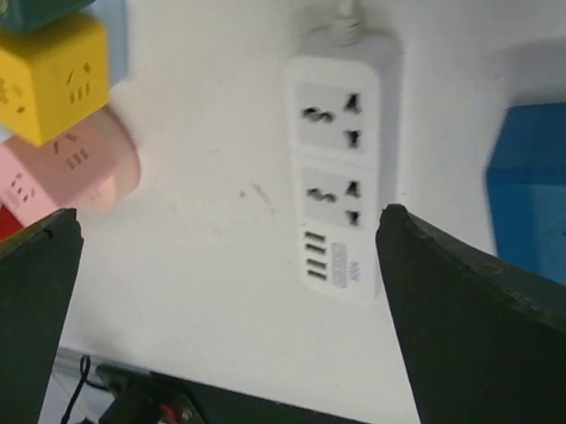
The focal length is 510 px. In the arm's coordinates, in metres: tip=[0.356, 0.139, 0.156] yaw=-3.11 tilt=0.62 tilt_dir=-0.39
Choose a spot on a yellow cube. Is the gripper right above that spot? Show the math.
Yellow cube: at (37, 72)
Where the gripper would land: (364, 68)
Error right in the image ≈ -0.158 m
Error up in the image ≈ -0.024 m
Image right, in the arm's axes = (cos(yaw), sin(yaw)) = (cos(-3.11), sin(-3.11)) = (-1.000, -0.032)
Image up, in the arm's axes = (-sin(yaw), cos(yaw)) = (0.032, -1.000)
Move = error right × image right + error up × image up = -0.158 × (-1.000, -0.032) + (-0.024) × (0.032, -1.000) = (0.157, 0.029) m
New position = tip + move = (0.356, 0.139) + (0.157, 0.029) = (0.513, 0.168) m
Distance to move = √(0.157² + 0.029²) = 0.160 m
Lined up (within 0.02 m)? 0.160 ≥ 0.02, so no
